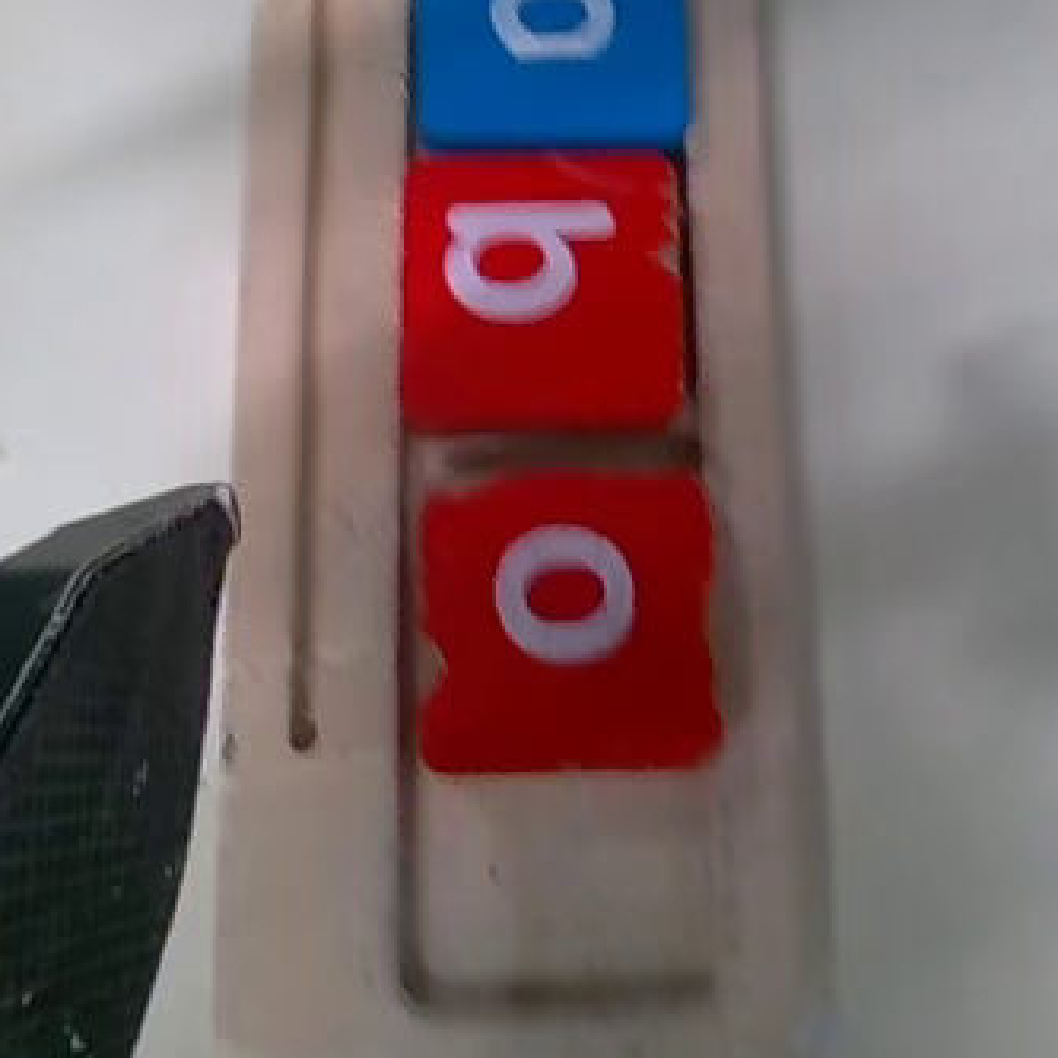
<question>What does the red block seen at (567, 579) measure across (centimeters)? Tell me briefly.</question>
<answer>About 3 centimeters across.</answer>
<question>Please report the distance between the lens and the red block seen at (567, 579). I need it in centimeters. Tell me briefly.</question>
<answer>About 13 centimeters from the camera.</answer>
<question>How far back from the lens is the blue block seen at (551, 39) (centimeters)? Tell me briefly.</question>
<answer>Somewhere near 15 centimeters.</answer>
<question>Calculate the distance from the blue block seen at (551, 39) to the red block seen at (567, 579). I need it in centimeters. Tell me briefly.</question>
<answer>roughly 6 centimeters</answer>
